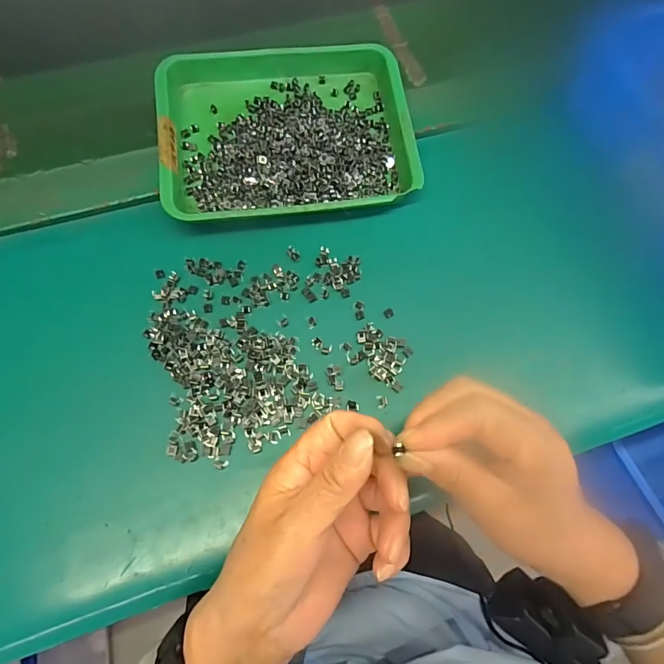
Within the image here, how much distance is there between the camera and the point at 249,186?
1.150ft

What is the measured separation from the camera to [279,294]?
1.078 feet

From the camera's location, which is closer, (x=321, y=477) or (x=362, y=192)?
(x=321, y=477)

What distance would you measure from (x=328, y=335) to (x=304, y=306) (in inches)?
1.24

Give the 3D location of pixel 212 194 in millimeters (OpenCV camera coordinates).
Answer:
(-101, -117, 354)

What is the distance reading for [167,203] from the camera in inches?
13.09

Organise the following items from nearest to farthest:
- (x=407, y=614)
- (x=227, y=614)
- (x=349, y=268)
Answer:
(x=227, y=614) < (x=349, y=268) < (x=407, y=614)

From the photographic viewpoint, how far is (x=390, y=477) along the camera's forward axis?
213 mm

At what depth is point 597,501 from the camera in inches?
31.57

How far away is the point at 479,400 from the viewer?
19.7 cm

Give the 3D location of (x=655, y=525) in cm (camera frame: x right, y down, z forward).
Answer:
(58.5, 34.9, 75.1)

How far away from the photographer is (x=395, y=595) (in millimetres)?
391

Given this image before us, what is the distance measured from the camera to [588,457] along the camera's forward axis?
821 millimetres

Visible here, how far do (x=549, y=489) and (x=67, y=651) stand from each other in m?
0.752

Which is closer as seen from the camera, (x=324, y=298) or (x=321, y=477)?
(x=321, y=477)

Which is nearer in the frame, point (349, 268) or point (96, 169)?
point (349, 268)

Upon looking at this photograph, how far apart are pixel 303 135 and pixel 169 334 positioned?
0.674 ft

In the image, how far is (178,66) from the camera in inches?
14.77

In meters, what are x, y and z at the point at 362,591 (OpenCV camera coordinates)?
(0.029, 0.248, 0.397)

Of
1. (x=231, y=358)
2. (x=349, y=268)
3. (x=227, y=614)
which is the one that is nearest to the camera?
(x=227, y=614)

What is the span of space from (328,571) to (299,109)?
367 mm

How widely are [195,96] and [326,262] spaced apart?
20.7 centimetres

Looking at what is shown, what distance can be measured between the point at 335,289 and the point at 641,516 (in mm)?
789
